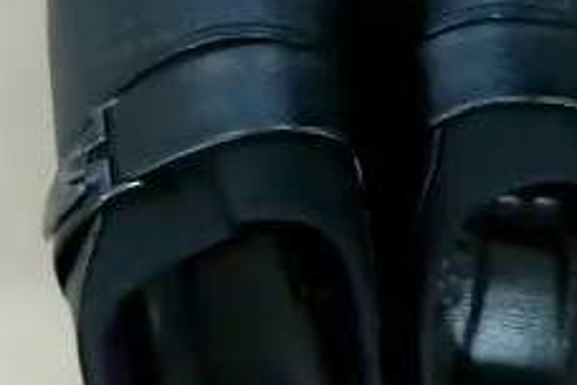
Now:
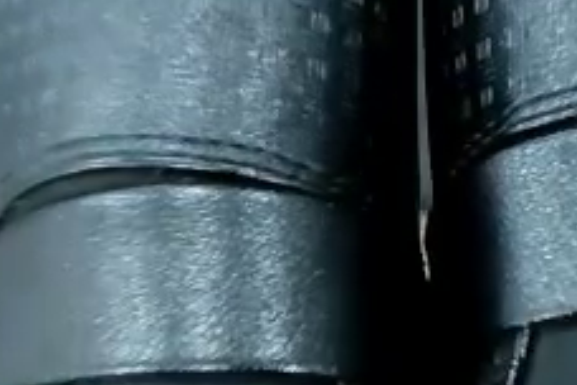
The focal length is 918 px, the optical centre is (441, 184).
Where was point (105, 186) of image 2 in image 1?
moved
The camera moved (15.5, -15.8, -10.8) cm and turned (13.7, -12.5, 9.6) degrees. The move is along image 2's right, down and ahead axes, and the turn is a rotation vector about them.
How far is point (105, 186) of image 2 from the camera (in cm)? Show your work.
In image 1: it moved, so can't triangulate
Depth ≈ 10.4 cm
